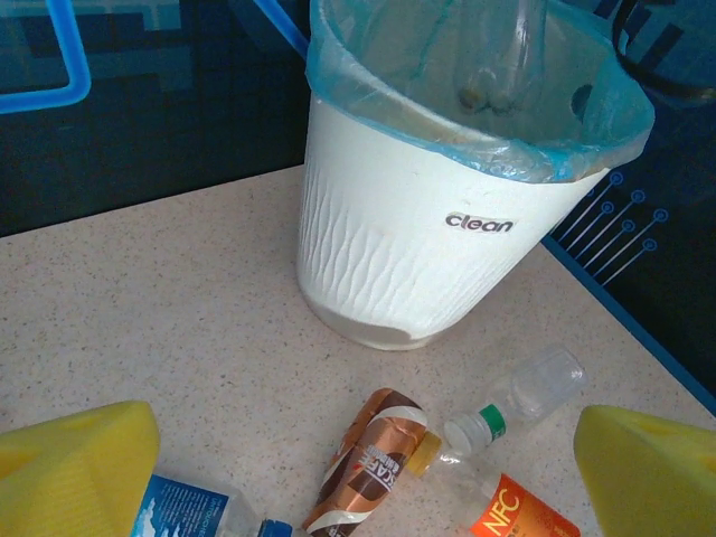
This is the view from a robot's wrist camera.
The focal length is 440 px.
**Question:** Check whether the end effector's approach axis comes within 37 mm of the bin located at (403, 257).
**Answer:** No

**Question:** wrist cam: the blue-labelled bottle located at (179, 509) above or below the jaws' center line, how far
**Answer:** Down 222 mm

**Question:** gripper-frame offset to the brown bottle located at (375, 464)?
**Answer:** Right 10 mm, then down 234 mm, then forward 178 mm

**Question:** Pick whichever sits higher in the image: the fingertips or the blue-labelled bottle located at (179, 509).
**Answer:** The fingertips

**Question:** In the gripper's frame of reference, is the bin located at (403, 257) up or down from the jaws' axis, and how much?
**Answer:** Down 79 mm

